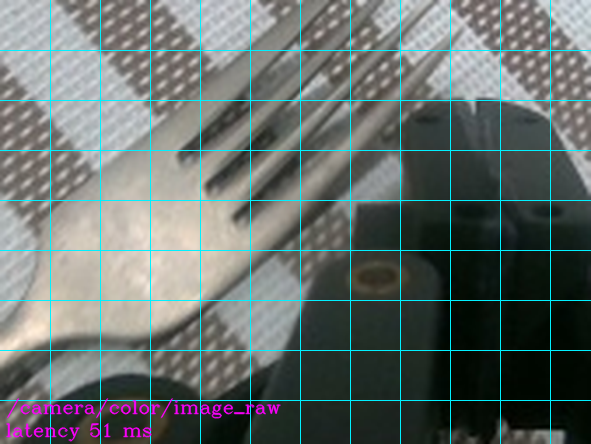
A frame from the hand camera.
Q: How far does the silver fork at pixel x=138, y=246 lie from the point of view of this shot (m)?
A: roughly 0.108 metres
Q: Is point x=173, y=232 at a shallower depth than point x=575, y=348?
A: no
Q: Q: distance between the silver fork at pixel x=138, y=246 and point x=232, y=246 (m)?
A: roughly 0.013 metres
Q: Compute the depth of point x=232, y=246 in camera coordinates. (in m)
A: roughly 0.109 metres
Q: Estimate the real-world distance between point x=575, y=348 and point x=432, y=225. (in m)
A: roughly 0.021 metres
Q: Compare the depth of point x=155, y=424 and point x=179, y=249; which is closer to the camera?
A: point x=155, y=424
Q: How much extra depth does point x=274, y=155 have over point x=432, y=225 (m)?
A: roughly 0.029 metres
